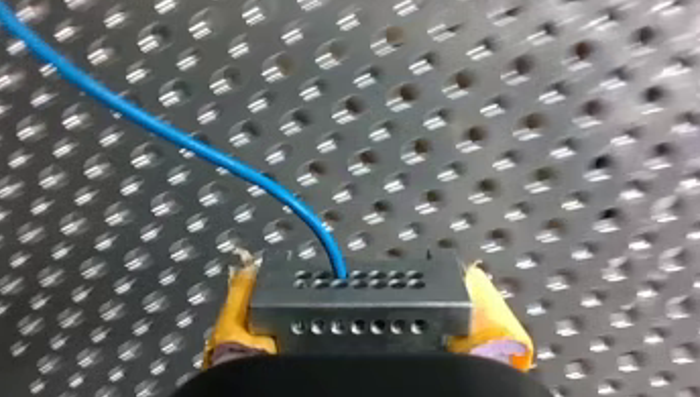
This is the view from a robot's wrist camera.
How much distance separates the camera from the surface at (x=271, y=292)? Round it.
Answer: ~11 cm.
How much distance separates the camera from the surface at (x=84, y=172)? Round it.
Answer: ~24 cm.
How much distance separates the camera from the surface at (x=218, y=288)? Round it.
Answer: ~25 cm.
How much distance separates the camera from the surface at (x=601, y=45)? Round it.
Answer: ~20 cm.
